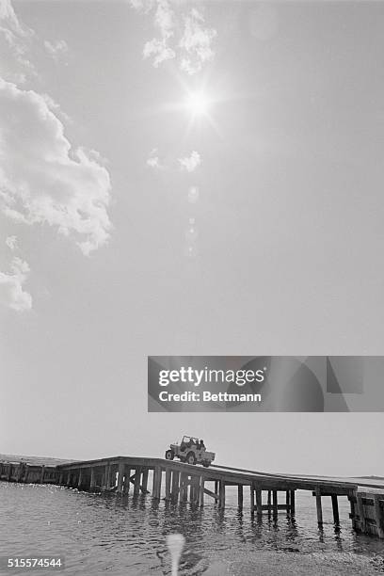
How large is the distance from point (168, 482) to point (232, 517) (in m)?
7.70

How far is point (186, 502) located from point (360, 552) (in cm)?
2267

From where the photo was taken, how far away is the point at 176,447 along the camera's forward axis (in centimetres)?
4181

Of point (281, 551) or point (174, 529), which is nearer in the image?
point (281, 551)

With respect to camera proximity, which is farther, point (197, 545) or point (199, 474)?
point (199, 474)

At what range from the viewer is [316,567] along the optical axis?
1850cm

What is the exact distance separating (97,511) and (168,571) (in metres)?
20.5

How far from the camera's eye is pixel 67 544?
22.3m

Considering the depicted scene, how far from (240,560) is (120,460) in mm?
31411

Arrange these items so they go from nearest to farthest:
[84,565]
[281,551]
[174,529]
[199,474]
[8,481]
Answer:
[84,565] → [281,551] → [174,529] → [199,474] → [8,481]

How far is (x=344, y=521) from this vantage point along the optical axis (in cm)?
3516

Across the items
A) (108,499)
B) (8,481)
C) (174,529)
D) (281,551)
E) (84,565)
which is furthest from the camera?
(8,481)

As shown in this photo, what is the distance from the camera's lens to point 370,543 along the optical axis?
23.6 meters

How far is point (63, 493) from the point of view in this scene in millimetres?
52500

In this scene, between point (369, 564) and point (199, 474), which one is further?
point (199, 474)

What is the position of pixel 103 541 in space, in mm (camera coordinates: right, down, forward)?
(-4486, 12792, 22750)

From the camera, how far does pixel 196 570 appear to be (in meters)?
17.0

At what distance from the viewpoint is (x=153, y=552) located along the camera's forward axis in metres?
20.2

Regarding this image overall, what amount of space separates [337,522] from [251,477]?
651cm

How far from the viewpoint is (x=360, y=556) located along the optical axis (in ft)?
67.5

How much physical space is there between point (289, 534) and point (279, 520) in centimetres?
700

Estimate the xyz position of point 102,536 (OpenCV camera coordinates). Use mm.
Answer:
(-4860, 13410, 24391)

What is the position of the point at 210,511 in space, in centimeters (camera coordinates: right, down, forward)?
(152, 1849, 3731)
